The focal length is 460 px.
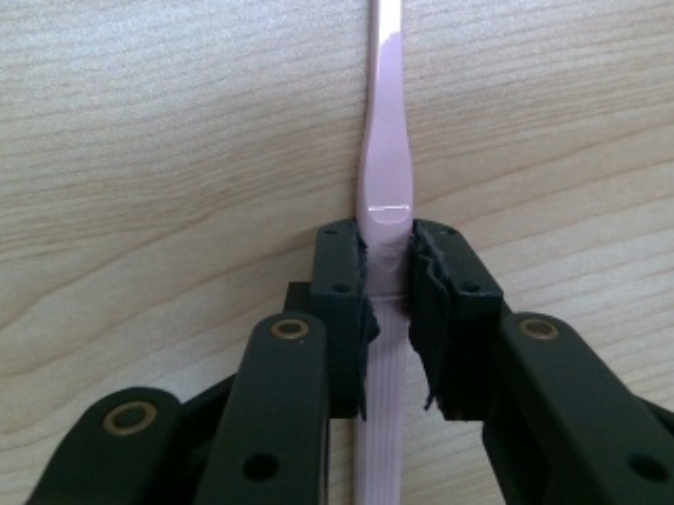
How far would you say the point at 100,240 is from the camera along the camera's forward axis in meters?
0.10

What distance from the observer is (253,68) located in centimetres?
9.5

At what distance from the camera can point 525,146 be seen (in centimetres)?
10.6

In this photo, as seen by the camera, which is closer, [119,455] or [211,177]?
[119,455]

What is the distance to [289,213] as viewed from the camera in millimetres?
104

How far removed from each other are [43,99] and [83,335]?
0.05 m

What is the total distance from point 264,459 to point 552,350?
4.4 centimetres

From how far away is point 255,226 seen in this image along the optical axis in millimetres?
104

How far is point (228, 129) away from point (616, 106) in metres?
0.09

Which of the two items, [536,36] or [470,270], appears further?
[536,36]

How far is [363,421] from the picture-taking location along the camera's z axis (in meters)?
0.10

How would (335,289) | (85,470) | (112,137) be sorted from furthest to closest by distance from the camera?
(112,137) → (335,289) → (85,470)

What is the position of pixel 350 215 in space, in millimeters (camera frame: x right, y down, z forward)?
(3, -8, 94)

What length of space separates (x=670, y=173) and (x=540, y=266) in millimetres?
39

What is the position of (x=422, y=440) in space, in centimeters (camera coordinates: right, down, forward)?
(2.3, 5.1, 12.2)

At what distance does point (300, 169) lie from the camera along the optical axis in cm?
10.1

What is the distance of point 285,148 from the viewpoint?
0.10 meters

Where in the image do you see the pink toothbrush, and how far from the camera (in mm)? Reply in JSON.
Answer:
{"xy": [382, 177], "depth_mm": 91}
